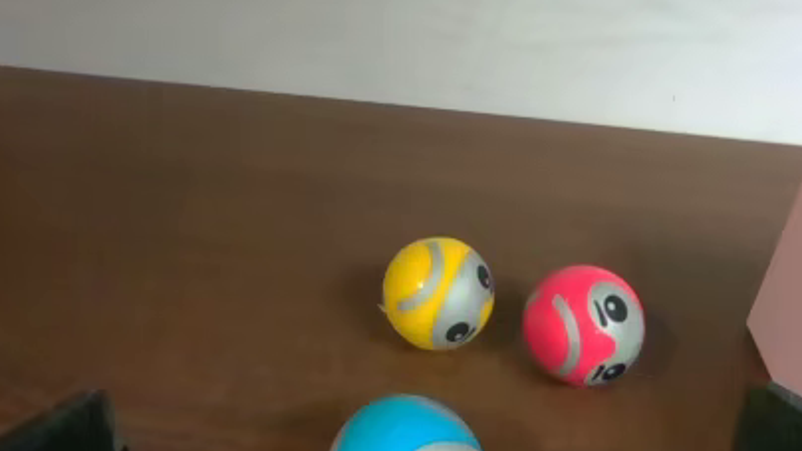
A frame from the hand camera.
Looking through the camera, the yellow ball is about 32.1 cm away.
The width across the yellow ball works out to 5.6 cm.
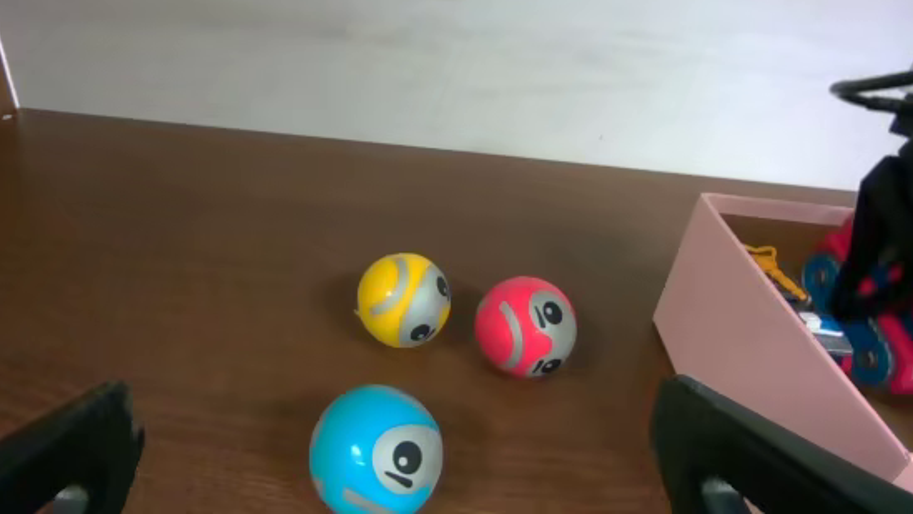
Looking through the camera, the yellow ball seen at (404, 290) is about 32.1 cm away.
